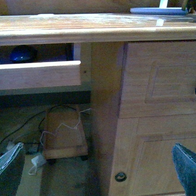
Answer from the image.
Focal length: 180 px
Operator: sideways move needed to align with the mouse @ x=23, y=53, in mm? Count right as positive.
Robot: -134
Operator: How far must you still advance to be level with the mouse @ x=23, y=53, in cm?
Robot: 31.3
